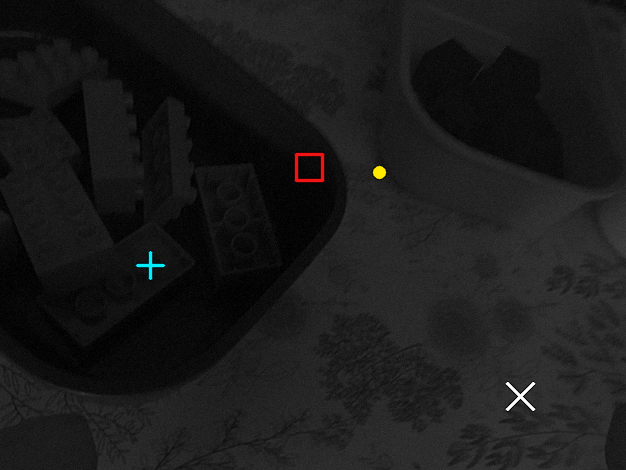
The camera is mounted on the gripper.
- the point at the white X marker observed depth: 11.3 inches
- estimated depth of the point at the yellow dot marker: 13.6 inches
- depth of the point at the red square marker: 10.4 inches
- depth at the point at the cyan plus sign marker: 9.9 inches
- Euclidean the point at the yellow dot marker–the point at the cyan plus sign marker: 6.5 inches
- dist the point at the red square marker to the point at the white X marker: 7.0 inches
